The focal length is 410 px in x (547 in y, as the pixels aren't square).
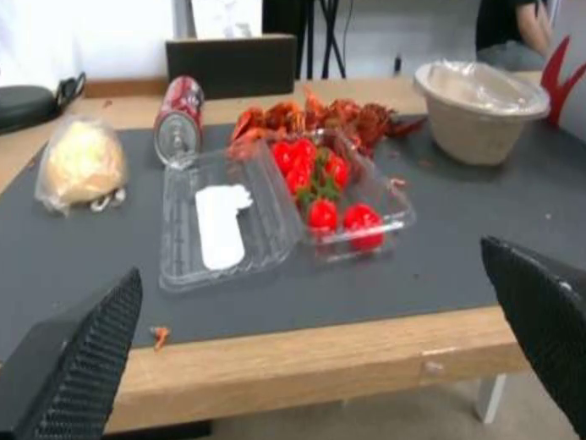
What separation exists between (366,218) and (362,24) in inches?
109.97

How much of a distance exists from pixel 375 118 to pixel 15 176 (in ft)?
1.47

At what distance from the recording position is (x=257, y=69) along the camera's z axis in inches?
29.31

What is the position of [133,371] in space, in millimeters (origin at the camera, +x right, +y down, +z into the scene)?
(-98, 70, 246)

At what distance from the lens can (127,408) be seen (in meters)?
0.23

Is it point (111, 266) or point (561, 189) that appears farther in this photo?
point (561, 189)

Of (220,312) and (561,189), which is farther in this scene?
(561,189)

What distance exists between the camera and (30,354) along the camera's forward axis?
7.6 cm

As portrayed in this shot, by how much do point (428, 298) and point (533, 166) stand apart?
0.975ft

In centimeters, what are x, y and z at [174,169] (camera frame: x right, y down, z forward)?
(-13.6, -4.3, 46.4)

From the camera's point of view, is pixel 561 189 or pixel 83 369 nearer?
pixel 83 369

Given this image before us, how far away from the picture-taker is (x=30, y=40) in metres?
0.74

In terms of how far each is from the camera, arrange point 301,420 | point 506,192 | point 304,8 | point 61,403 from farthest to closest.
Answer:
point 304,8, point 301,420, point 506,192, point 61,403

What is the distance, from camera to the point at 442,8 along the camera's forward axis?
298.0 cm

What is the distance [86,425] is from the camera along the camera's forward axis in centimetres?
8.1

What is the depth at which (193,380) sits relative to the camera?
242 millimetres

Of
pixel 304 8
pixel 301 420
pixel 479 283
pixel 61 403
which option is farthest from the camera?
pixel 304 8

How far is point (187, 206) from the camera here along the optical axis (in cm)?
40.1

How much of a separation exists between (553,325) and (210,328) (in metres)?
0.22

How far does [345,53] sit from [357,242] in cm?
278.6

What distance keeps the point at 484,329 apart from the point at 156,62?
677mm

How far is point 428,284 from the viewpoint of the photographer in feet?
1.05

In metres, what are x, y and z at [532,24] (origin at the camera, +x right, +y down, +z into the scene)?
(1.300, -0.799, 2.300)
